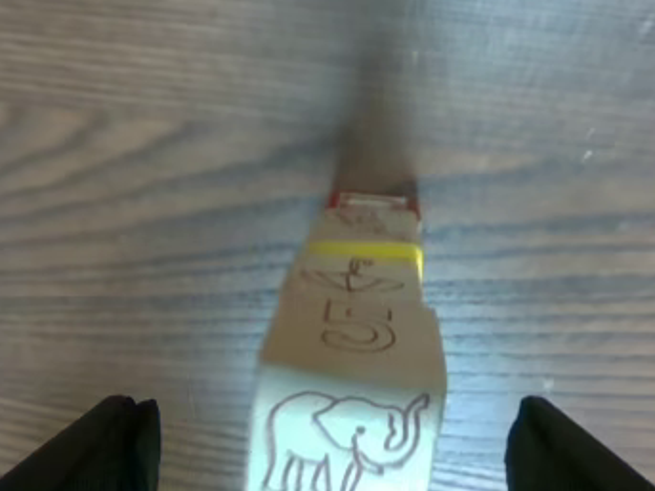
Prompt: Lateral offset, tool tip to the tower located at x=348, y=423? Use a full sentence.
Response: With respect to the gripper tips, the lateral displacement of the tower located at x=348, y=423 is 0.3 inches to the right.

